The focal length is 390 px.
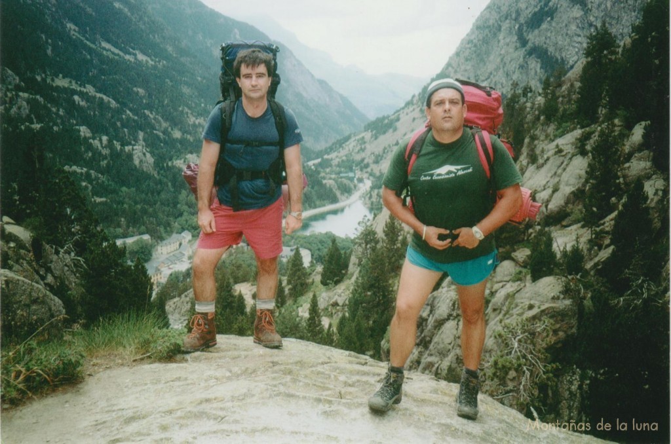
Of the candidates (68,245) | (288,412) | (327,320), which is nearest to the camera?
(288,412)

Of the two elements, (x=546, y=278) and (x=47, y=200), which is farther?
(x=47, y=200)

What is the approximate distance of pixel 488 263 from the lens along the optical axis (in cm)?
297

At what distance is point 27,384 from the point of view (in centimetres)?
287

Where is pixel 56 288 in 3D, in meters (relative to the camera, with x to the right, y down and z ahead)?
(-12.55, 2.99, 17.53)

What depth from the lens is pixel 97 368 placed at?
345 centimetres

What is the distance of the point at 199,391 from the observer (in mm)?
3004

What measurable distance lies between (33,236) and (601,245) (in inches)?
800

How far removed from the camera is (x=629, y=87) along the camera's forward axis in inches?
678

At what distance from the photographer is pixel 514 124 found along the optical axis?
35.8 meters

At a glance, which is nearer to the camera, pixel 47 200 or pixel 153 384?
pixel 153 384

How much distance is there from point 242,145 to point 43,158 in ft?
132

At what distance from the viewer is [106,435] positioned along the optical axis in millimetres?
2410

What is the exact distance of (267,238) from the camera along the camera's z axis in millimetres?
3803

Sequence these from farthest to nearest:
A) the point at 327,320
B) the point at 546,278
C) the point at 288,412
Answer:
the point at 327,320 → the point at 546,278 → the point at 288,412

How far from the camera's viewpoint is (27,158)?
3170 centimetres

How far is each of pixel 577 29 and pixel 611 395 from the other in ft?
301

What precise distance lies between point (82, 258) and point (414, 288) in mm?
27763

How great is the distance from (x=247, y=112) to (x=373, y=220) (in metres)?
58.2

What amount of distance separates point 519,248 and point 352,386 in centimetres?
1818

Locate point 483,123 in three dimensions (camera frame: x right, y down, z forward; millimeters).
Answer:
(1167, -775, 3068)

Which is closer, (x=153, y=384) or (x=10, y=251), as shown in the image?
(x=153, y=384)

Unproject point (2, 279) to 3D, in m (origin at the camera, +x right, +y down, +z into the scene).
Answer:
(-3.79, 0.65, 4.44)
